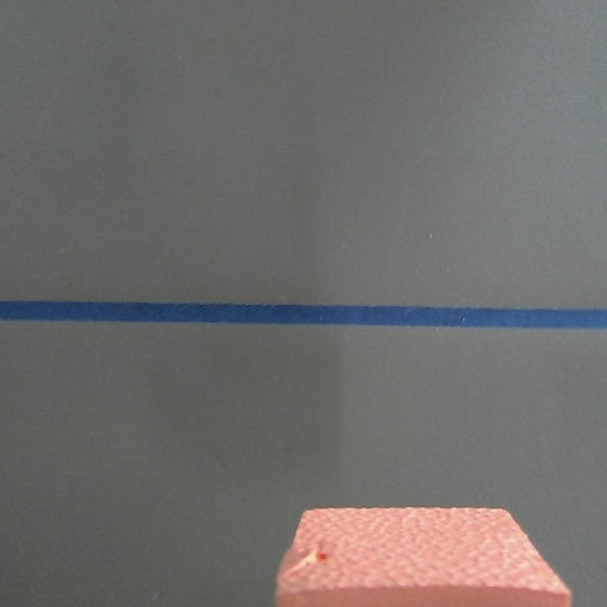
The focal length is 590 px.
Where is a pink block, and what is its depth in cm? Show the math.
Location: (353, 557)
Edge pixels: (285, 557), (540, 557)
Span in pixels = 540 - 285 = 255 px
Physical span ≈ 4.7 cm
Depth = focal length · physical span / span in pixels = 590 · 4.7 / 255 = 10.9 cm
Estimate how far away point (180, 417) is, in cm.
28.5
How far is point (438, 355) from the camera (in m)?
0.288
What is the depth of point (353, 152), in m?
0.298
